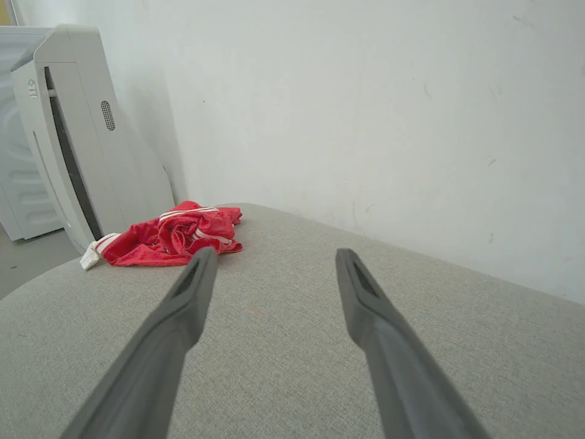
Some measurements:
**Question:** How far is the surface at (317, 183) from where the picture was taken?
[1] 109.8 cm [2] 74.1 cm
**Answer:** [2] 74.1 cm

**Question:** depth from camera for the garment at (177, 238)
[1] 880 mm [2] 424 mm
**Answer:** [2] 424 mm

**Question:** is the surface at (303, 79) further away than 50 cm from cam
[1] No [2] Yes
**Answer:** [2] Yes

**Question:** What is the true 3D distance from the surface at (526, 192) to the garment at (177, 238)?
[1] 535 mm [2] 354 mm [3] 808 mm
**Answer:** [1] 535 mm

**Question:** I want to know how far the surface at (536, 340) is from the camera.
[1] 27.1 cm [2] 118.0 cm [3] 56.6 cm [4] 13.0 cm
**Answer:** [1] 27.1 cm

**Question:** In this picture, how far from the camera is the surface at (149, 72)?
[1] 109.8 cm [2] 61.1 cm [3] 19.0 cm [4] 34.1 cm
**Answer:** [1] 109.8 cm

